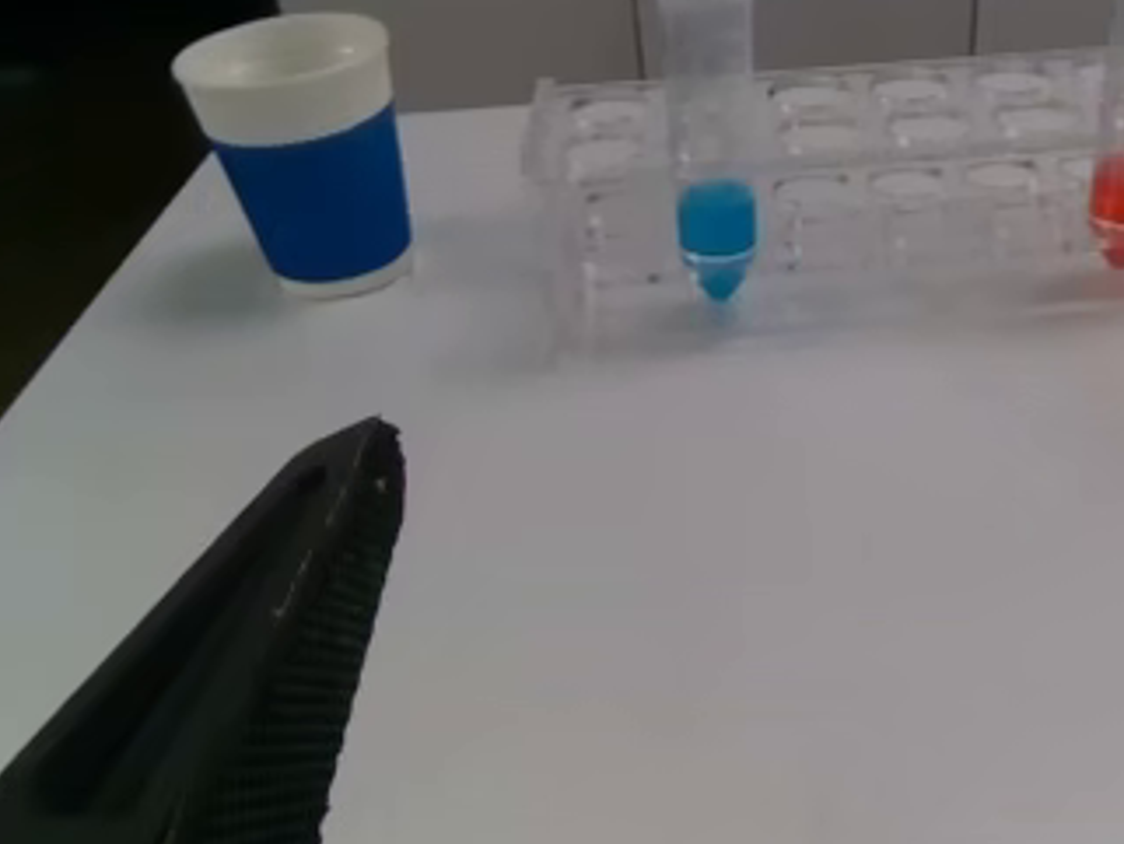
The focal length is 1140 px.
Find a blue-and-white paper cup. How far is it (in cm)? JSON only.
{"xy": [292, 89], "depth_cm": 39.5}
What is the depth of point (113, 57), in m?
3.090
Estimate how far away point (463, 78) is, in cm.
125.9
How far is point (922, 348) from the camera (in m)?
0.404
